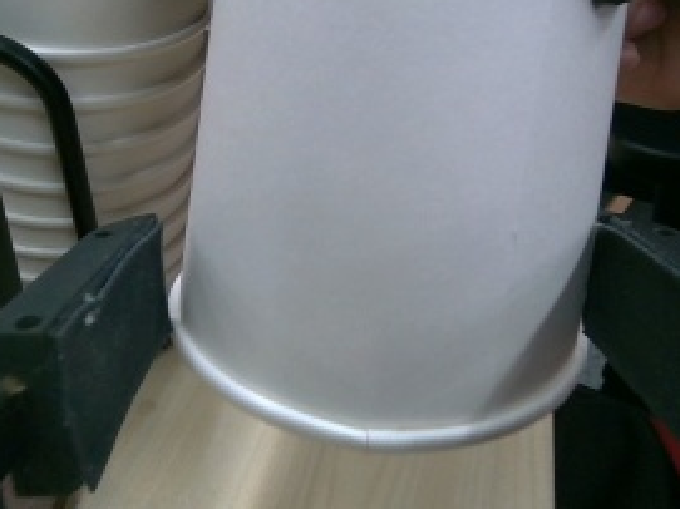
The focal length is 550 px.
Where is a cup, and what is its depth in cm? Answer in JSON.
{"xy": [395, 159], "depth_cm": 6.8}
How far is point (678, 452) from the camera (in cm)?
27.9
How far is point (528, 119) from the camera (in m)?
0.08
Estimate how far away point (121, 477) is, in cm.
17.8
